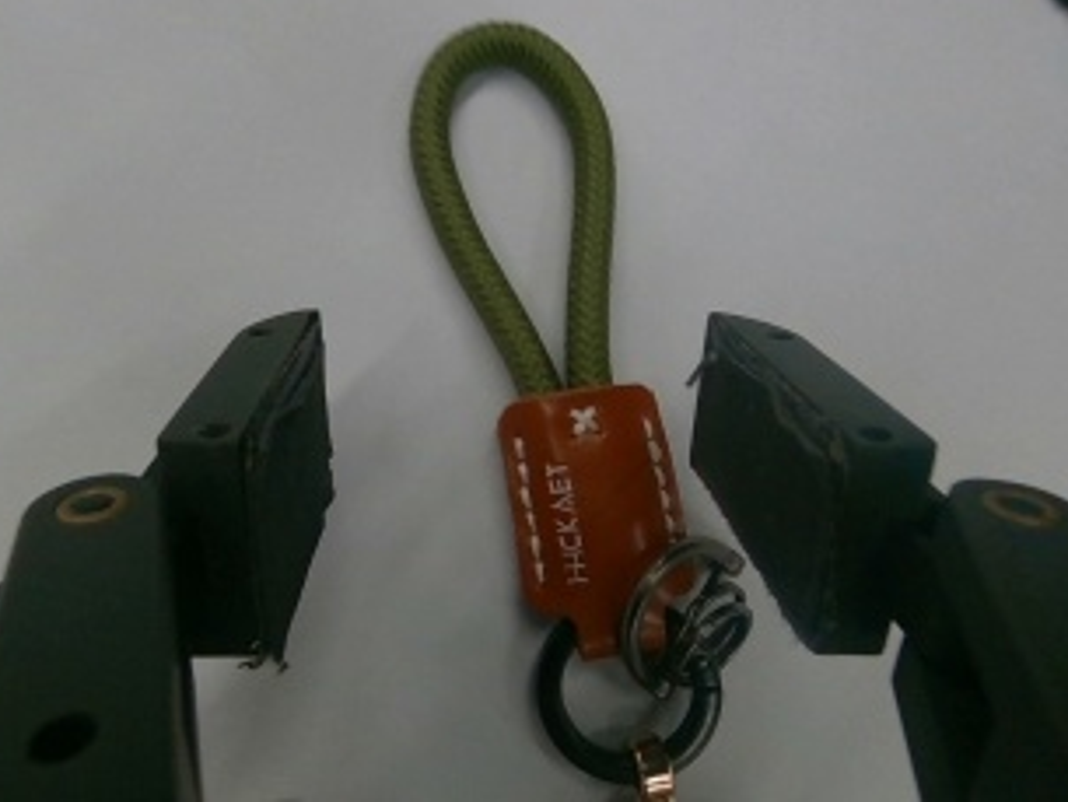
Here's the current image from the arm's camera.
Determine the physical width of the orange leather tag.
Answer: 0.9 inches.
Please tell me how long the orange leather tag is.
Answer: 1.5 inches.
How far back from the lens is the orange leather tag?
Answer: 4.4 inches.
